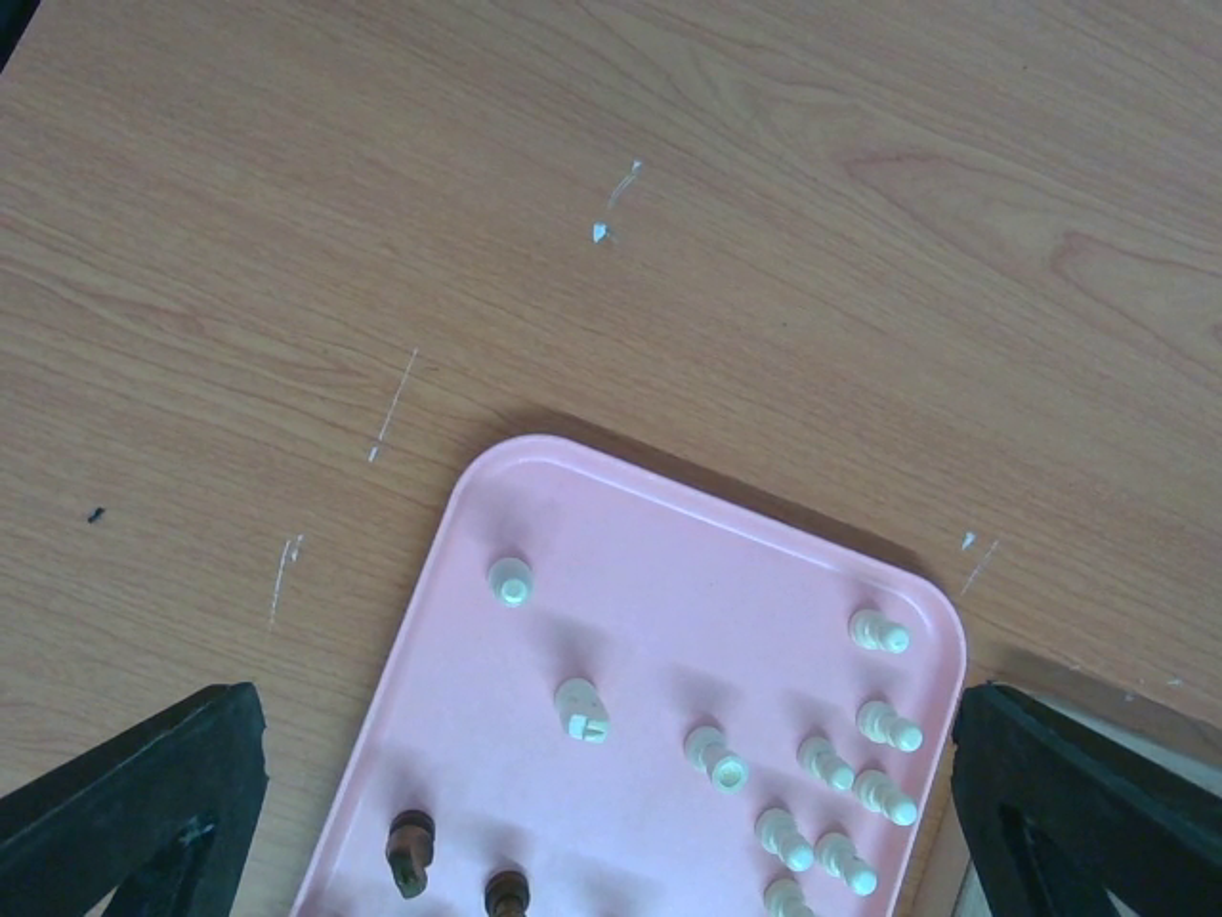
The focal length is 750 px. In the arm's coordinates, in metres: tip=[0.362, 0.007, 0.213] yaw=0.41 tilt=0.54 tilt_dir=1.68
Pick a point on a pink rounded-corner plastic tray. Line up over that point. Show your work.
Pink rounded-corner plastic tray: at (701, 610)
Where the gripper would land: (526, 603)
Gap right in the picture ≈ 0.072 m
Gap up in the picture ≈ -0.008 m
Picture right, in the arm's axes = (cos(yaw), sin(yaw)) = (cos(0.41), sin(0.41)) = (0.917, 0.399)
Picture up, in the arm's axes = (-sin(yaw), cos(yaw)) = (-0.399, 0.917)
Move = gap right × picture right + gap up × picture up = 0.072 × (0.917, 0.399) + (-0.008) × (-0.399, 0.917) = (0.069, 0.021) m
Target = tip + move = (0.362, 0.007) + (0.069, 0.021) = (0.431, 0.028) m
Length of the move = √(0.069² + 0.021²) = 0.072 m
Already lined up (within 0.02 m)? 0.072 ≥ 0.02, so no
